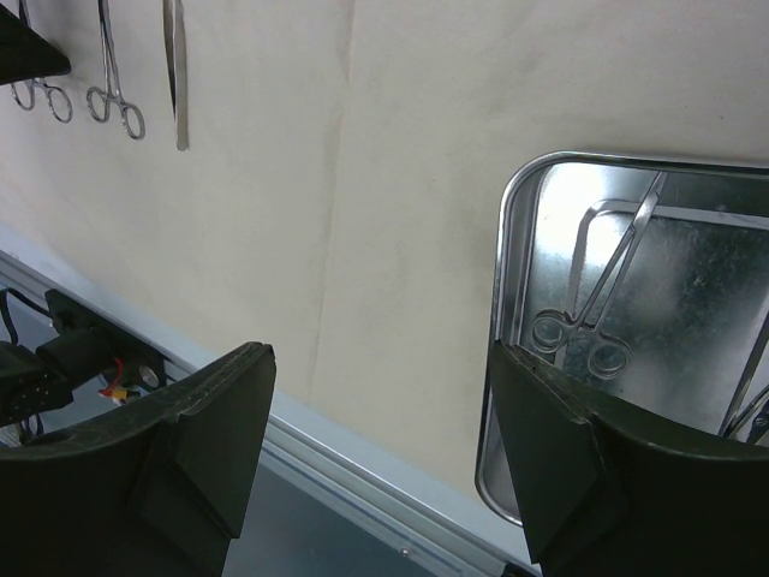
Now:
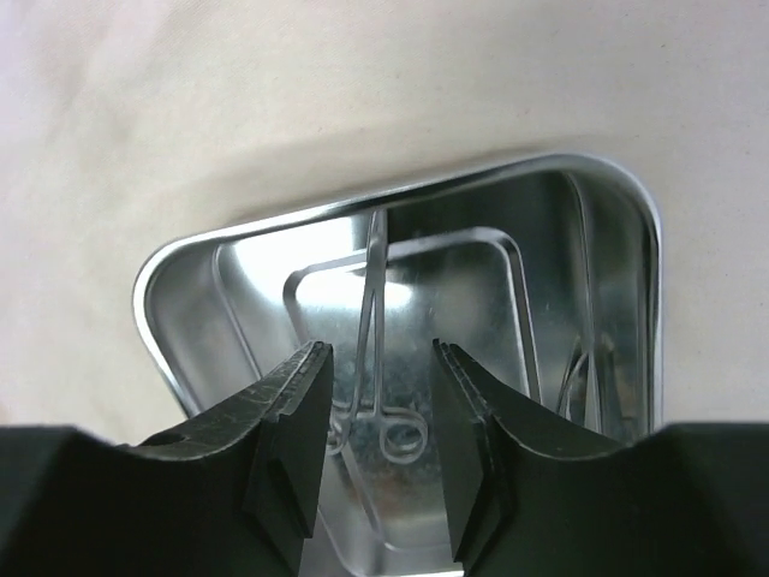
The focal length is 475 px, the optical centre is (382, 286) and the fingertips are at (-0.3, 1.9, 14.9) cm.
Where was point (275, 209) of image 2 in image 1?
[612, 153]
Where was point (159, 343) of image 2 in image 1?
[504, 229]
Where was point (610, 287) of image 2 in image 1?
out of view
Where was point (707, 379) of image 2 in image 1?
out of view
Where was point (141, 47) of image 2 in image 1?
[581, 7]
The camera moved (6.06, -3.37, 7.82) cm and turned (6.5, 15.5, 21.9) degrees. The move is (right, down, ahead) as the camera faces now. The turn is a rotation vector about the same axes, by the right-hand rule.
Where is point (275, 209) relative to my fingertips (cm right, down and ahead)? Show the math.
Match in image 1: (612, 153)
Lens distortion: small
Without the rotation = (612, 153) rotated by (-6.5, -15.5, -21.9) degrees = (419, 171)
Disparity in x = 419 - 275 = 144 px
Pixels from centre = 419 - 382 = 37 px
Depth = (focal length * move right - pixels from centre * move ahead) / disparity = (475 * 6.06 - 37 * 7.82) / 144 = (2878.5 - 289.34) / 144 = 2589.16 / 144 = 18.0 cm
Right of the camera = (x - centre x) * depth / focal length = (275 - 382) * 18.0 / 475 = -4.1 cm
Down from the camera = (y - centre y) * depth / focal length = (209 - 286) * 18.0 / 475 = -2.9 cm
From the fingertips = (right, down, depth) - fingertips = (-4.1, -2.9, 18.0) - (-0.3, 1.9, 14.9) = (-3.8, -4.8, 3.1) cm
Between the fingers? no
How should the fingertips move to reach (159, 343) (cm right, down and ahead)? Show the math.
Match in image 1: (504, 229)
Lens distortion: small
Without the rotation = (504, 229) rotated by (-6.5, -15.5, -21.9) degrees = (357, 267)
Disparity in x = 357 - 159 = 198 px
Pixels from centre = 357 - 382 = -25 px
Depth = (focal length * move right - pixels from centre * move ahead) / disparity = (475 * 6.06 - (-25) * 7.82) / 198 = (2878.5 - (-195.5)) / 198 = 3074 / 198 = 15.5 cm
Right of the camera = (x - centre x) * depth / focal length = (159 - 382) * 15.5 / 475 = -7.3 cm
Down from the camera = (y - centre y) * depth / focal length = (343 - 286) * 15.5 / 475 = 1.9 cm
From the fingertips = (right, down, depth) - fingertips = (-7.3, 1.9, 15.5) - (-0.3, 1.9, 14.9) = (-7.0, 0.0, 0.6) cm
Between the fingers? no
